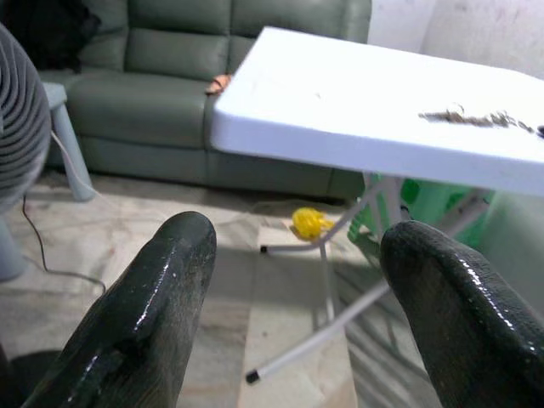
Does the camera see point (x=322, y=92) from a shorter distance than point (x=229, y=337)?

Yes.

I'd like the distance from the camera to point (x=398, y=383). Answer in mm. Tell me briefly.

Its depth is about 931 mm.

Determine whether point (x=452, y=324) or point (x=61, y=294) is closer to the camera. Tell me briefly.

Point (x=452, y=324) is closer.

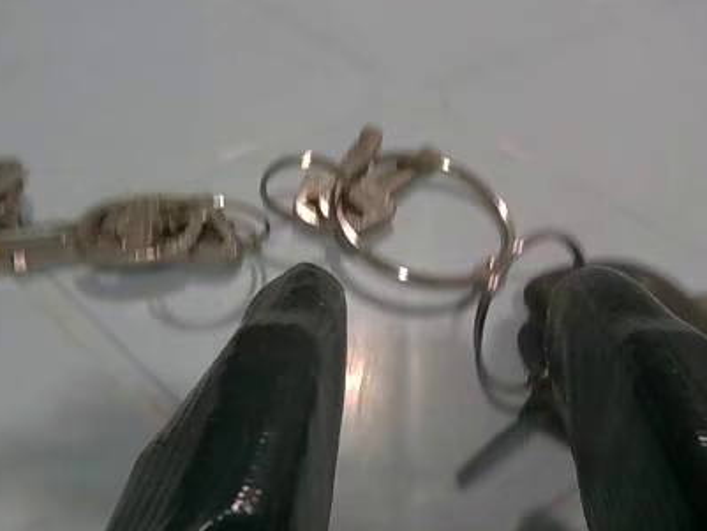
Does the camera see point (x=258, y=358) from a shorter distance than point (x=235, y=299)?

Yes.

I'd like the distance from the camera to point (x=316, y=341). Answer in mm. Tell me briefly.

Its depth is about 79 mm.

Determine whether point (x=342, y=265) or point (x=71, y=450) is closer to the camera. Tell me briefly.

Point (x=71, y=450) is closer.

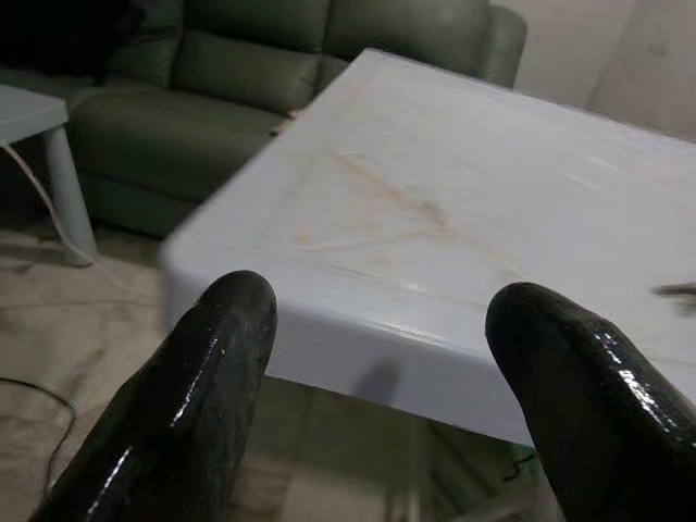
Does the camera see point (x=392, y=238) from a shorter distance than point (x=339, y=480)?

Yes.

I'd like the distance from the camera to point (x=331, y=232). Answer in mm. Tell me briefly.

Its depth is about 245 mm.

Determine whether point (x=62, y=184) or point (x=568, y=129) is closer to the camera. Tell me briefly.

Point (x=568, y=129) is closer.

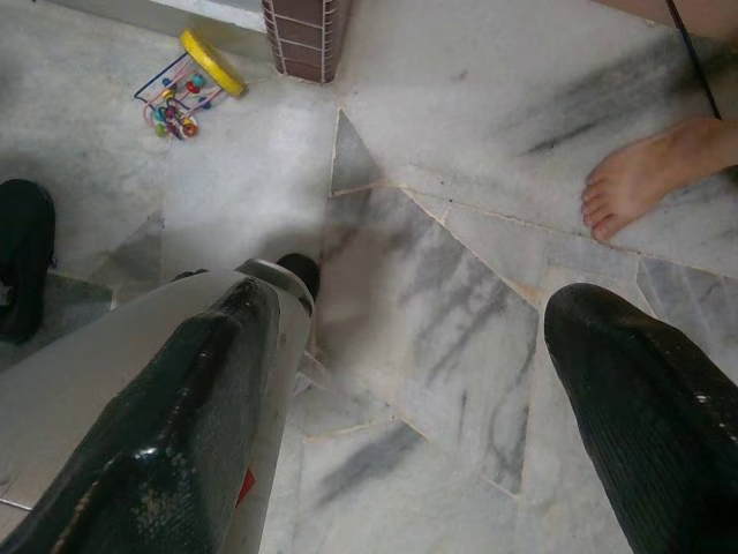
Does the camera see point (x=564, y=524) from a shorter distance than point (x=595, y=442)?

No.

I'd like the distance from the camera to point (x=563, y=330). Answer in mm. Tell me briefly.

Its depth is about 95 mm.

